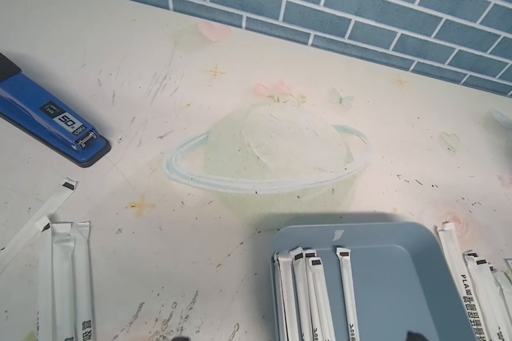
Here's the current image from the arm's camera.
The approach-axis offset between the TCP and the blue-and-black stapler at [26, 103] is 20.1 cm.
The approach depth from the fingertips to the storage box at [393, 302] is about 14.5 cm.
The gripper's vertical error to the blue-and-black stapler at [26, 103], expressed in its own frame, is 3.0 cm up.
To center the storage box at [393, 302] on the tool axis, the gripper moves 10.3 cm to the right and 15.2 cm down.
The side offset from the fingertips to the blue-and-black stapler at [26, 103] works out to 25.1 cm to the left.
